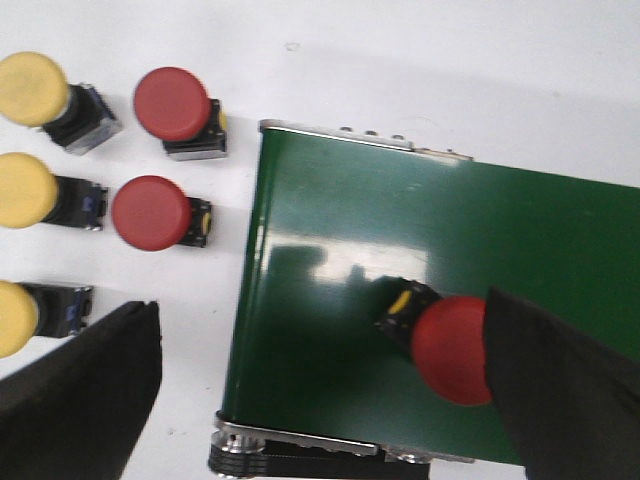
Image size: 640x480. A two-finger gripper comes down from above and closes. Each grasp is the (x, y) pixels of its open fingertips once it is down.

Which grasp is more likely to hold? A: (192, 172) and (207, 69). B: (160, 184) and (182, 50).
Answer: A

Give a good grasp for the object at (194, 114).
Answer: [[140, 152], [225, 87]]

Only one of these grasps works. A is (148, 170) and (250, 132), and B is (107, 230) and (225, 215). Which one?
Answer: B

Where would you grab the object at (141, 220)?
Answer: [[149, 270], [181, 166]]

